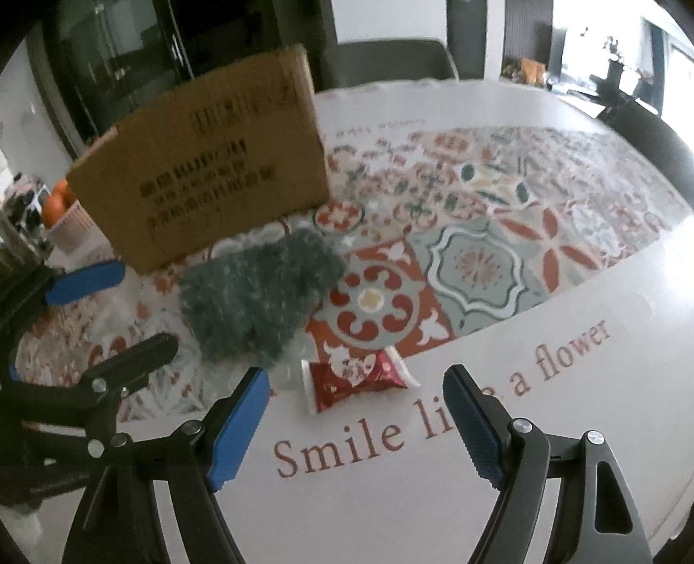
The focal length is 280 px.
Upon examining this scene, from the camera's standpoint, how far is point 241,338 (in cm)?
17.8

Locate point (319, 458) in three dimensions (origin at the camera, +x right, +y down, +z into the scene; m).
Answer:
(-0.017, 0.106, 0.144)

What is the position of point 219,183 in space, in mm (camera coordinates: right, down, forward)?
(-109, -85, 212)

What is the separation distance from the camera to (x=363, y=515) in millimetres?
120

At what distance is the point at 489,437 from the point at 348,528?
0.386 ft

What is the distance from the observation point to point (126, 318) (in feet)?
0.748

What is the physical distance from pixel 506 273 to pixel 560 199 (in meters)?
0.157

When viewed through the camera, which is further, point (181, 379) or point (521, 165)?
point (521, 165)

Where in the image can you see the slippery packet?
(356,382)

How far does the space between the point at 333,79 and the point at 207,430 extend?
27.50 inches

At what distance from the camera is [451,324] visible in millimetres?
184

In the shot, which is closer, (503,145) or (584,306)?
(584,306)

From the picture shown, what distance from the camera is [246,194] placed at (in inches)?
9.13

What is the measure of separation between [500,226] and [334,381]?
0.201m

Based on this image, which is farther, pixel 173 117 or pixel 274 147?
pixel 274 147

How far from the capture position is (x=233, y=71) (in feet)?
0.473

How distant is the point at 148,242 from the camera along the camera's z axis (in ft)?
0.741

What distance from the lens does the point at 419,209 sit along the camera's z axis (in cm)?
25.4
